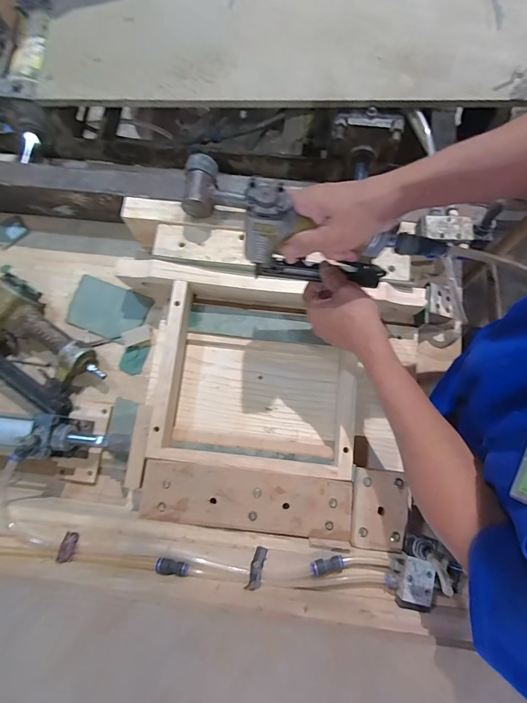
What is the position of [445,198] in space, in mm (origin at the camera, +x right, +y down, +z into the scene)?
(191, -157, 368)

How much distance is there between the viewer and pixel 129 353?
1.928 ft

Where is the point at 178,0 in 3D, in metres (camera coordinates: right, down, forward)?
(-0.143, -0.593, 0.647)

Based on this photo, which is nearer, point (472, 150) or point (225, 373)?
point (472, 150)

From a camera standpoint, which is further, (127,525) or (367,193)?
(127,525)

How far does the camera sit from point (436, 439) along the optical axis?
1.170 ft

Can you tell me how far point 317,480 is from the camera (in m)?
0.455

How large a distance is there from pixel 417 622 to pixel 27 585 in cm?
43.1

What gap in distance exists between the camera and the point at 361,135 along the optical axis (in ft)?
1.951

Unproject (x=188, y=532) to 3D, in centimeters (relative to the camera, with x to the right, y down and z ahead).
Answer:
(-9.7, 23.9, 43.3)

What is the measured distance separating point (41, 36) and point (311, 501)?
2.986 feet

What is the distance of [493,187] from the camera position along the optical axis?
355 mm

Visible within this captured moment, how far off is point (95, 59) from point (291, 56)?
0.325 m

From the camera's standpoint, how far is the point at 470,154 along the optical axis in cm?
33.8

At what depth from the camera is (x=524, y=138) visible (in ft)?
1.047

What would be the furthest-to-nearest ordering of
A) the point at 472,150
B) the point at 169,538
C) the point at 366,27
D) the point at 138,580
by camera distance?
1. the point at 366,27
2. the point at 169,538
3. the point at 138,580
4. the point at 472,150

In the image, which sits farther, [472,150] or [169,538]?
[169,538]

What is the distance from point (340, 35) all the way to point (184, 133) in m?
0.360

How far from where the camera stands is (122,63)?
0.617 metres

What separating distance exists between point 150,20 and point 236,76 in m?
0.194

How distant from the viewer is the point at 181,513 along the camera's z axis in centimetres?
44.5

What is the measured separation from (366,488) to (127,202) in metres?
0.565

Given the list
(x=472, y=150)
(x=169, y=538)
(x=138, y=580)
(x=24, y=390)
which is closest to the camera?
(x=472, y=150)
